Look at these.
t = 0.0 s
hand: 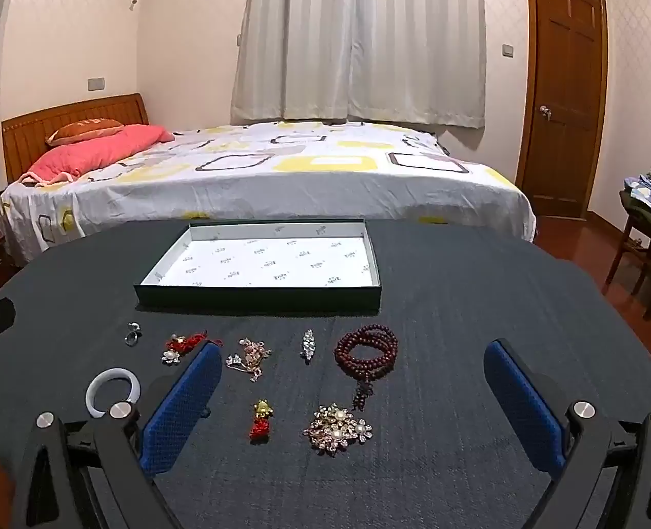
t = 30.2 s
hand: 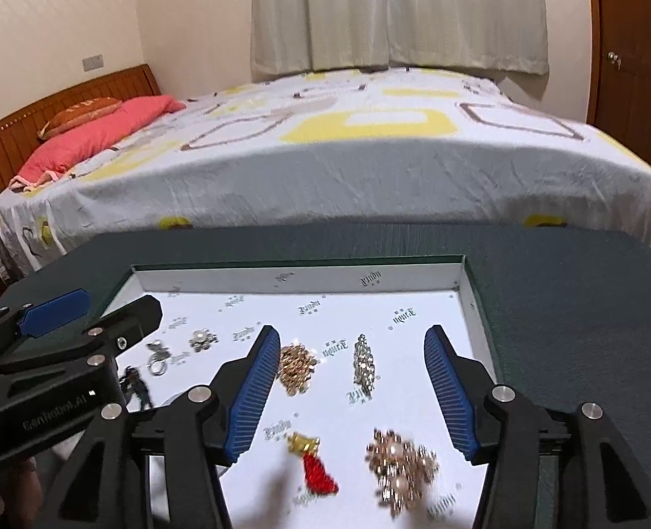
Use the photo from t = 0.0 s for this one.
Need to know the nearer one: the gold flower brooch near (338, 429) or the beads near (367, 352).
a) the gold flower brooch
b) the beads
a) the gold flower brooch
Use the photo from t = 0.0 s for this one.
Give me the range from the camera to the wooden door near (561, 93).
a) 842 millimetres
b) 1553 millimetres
b) 1553 millimetres
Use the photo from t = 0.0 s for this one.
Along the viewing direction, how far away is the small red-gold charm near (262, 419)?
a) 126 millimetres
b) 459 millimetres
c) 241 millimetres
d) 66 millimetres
c) 241 millimetres
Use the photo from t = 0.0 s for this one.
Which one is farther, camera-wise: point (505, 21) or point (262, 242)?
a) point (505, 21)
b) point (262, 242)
a) point (505, 21)
